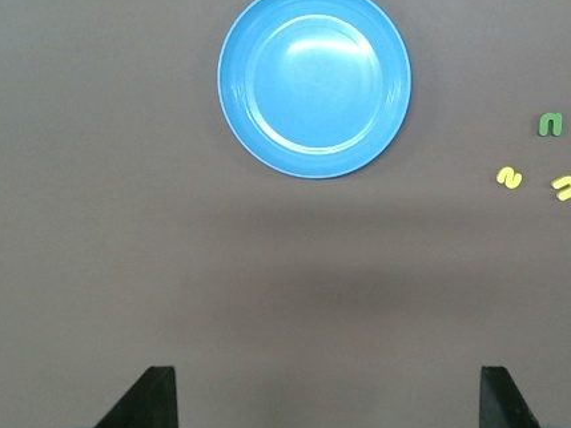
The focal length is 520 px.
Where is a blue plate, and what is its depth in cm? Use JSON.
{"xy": [314, 71], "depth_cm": 53.9}
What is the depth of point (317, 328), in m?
0.594
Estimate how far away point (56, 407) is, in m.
0.623
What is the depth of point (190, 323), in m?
0.598
